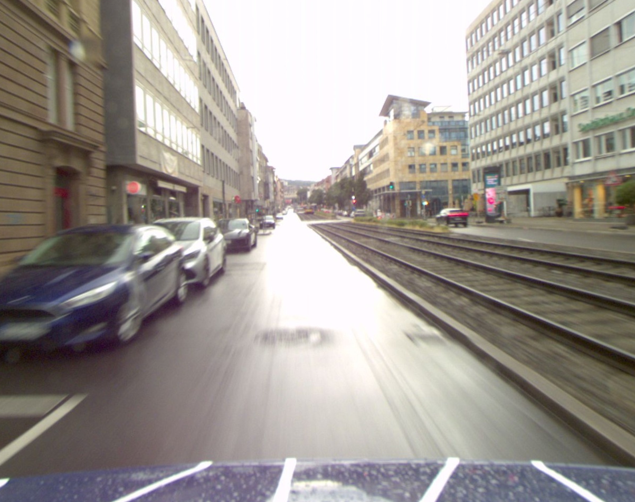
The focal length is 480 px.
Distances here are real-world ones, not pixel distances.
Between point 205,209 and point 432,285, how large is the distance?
24309 mm

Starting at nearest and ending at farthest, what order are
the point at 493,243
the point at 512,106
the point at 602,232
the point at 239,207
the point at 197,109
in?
the point at 493,243, the point at 602,232, the point at 197,109, the point at 239,207, the point at 512,106

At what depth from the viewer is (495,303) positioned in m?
9.00

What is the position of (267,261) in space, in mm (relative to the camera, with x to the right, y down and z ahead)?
(-1855, 318, 17287)

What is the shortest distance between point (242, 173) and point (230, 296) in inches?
1940

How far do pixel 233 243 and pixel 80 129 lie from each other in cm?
800

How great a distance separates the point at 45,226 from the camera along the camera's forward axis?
37.0 ft

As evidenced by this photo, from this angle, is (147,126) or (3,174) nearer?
(3,174)

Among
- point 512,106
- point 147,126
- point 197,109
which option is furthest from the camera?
point 512,106

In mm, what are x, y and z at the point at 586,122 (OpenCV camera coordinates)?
(18094, -8747, 33110)

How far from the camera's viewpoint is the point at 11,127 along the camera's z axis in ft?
32.7

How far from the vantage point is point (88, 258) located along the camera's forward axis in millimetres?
7501

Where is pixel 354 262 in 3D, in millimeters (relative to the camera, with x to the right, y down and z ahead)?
(1118, 343, 15628)

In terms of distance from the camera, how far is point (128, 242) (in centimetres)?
681

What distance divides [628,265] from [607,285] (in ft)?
12.1

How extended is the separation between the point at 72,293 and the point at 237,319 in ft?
9.58

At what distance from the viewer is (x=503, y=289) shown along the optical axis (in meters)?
10.3

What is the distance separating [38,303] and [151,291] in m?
1.75

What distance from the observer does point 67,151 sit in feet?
39.8

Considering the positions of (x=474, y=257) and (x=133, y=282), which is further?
(x=474, y=257)

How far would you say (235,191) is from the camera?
51.0m

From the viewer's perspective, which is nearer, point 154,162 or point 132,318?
point 132,318

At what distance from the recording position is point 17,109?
33.1 ft
